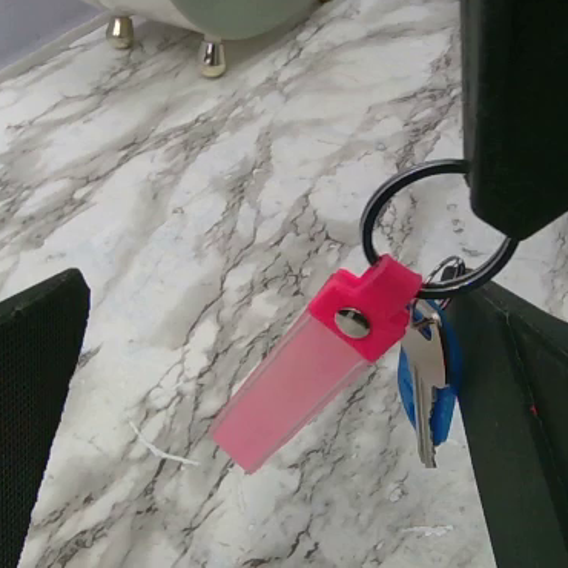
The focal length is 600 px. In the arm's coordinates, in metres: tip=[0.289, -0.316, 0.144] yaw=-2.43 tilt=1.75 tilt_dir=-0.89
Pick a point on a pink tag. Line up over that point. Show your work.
Pink tag: pixel (315, 359)
Where the gripper would land: (326, 512)
Error right in the image ≈ 0.010 m
Error up in the image ≈ -0.017 m (measured in the arm's xy plane; from this camera angle, the point appears above the landing spot)
Image right, in the arm's axes = (cos(yaw), sin(yaw)) = (cos(-2.43), sin(-2.43)) = (-0.757, -0.653)
Image up, in the arm's axes = (-sin(yaw), cos(yaw)) = (0.653, -0.757)
Move = error right * image right + error up * image up = 0.010 * (-0.757, -0.653) + (-0.017) * (0.653, -0.757) = (-0.019, 0.006) m
Goal = tip + move = (0.289, -0.316) + (-0.019, 0.006) = (0.270, -0.310) m
Distance to move = sqrt((-0.019)^2 + 0.006^2) = 0.01992 m
Lined up before moving (within 0.02 m)? 0.01992 < 0.02, so yes
